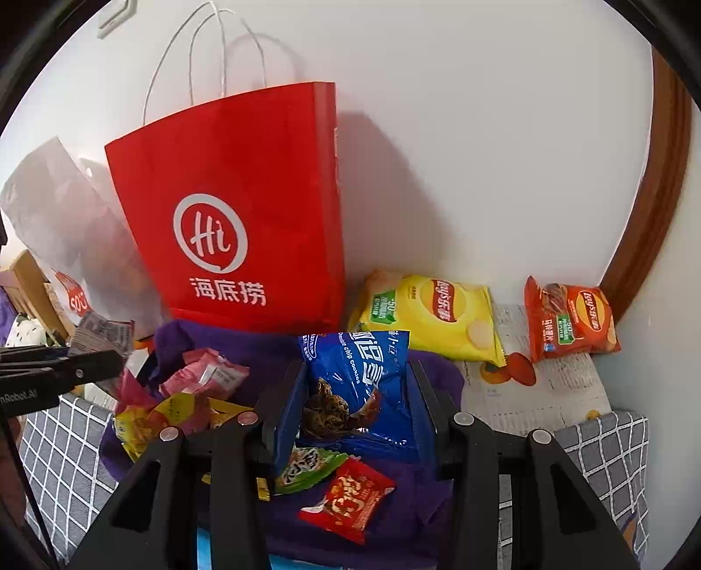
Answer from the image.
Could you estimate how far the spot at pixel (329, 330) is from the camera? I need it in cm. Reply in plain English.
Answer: About 27.8cm from the camera.
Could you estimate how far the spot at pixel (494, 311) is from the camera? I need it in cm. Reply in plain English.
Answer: About 36.5cm from the camera.
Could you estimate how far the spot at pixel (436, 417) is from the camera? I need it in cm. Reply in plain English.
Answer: About 7.5cm from the camera.
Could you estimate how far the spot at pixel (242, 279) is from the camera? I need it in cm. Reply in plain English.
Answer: About 24.3cm from the camera.
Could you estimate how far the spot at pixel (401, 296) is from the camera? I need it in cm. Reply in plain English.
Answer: About 30.9cm from the camera.
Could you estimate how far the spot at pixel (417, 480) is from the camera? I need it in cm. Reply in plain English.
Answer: About 18.6cm from the camera.
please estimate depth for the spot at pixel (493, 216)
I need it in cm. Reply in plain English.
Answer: Approximately 29.5cm.
